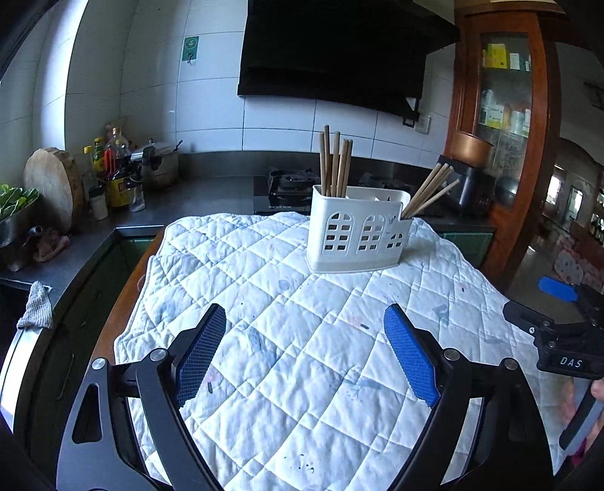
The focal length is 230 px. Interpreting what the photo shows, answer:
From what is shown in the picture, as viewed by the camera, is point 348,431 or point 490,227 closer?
point 348,431

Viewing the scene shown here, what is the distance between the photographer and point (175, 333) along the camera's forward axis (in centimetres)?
26.1

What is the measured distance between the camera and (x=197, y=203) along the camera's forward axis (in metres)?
0.70

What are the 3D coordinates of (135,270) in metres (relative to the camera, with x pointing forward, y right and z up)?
(0.369, -0.334, -0.051)

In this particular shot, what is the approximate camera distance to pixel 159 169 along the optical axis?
2.469 feet

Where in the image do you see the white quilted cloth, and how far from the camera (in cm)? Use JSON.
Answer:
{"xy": [302, 340], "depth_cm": 28.3}

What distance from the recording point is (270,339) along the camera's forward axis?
281mm

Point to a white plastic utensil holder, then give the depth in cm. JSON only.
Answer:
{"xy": [357, 236], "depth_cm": 38.7}

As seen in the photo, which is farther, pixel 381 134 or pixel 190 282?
pixel 381 134

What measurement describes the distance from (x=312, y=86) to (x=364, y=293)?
35.49 inches

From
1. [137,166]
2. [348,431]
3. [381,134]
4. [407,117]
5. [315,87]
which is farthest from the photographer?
[381,134]

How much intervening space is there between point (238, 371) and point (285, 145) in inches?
39.59

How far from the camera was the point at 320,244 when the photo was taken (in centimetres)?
38.6

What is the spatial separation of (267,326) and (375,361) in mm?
149

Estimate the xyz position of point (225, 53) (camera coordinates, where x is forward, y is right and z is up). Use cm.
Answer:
(73.1, -35.2, 85.0)

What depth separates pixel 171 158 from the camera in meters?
0.79

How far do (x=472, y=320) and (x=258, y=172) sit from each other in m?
1.00

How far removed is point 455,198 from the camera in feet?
2.90

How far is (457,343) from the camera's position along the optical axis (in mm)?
278
